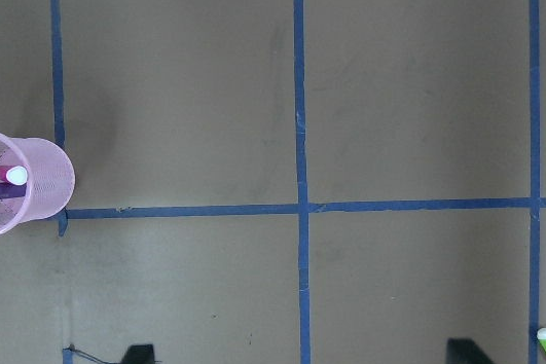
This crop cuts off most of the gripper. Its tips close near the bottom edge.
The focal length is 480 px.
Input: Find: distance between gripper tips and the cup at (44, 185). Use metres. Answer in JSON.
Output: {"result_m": 0.325}
